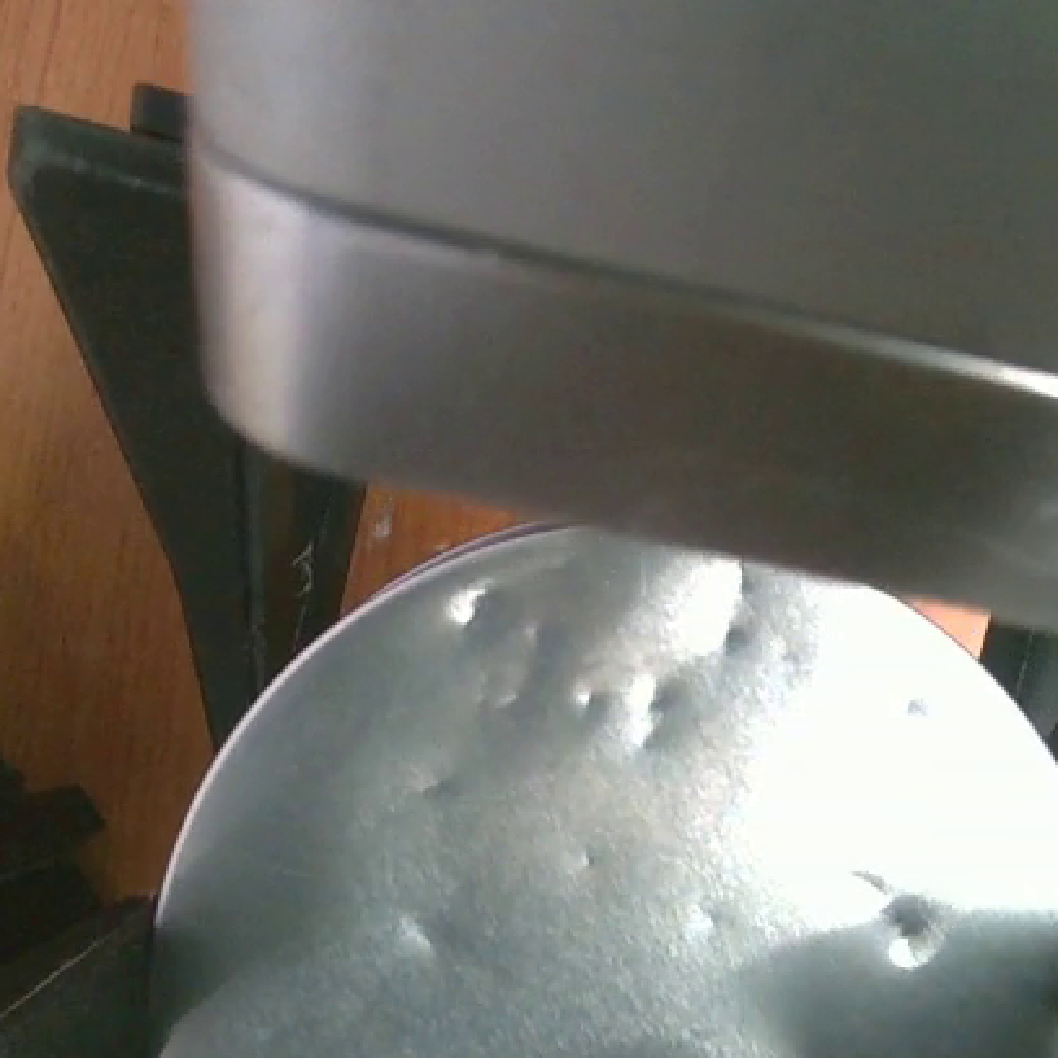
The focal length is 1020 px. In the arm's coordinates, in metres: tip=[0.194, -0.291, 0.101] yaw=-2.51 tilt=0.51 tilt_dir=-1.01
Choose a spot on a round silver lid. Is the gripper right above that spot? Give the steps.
Round silver lid: pixel (631, 877)
Where the gripper would land: (638, 964)
Error right in the image ≈ -0.002 m
Error up in the image ≈ 0.010 m
Image right, in the arm's axes = (cos(yaw), sin(yaw)) = (cos(-2.51), sin(-2.51)) = (-0.807, -0.590)
Image up, in the arm's axes = (-sin(yaw), cos(yaw)) = (0.590, -0.807)
Move = error right * image right + error up * image up = -0.002 * (-0.807, -0.590) + 0.010 * (0.590, -0.807) = (0.008, -0.007) m
Target = tip + move = (0.194, -0.291) + (0.008, -0.007) = (0.202, -0.298) m
Length of the move = sqrt(0.008^2 + (-0.007)^2) = 0.011 m
Lined up (within 0.02 m)? 0.011 < 0.02, so yes
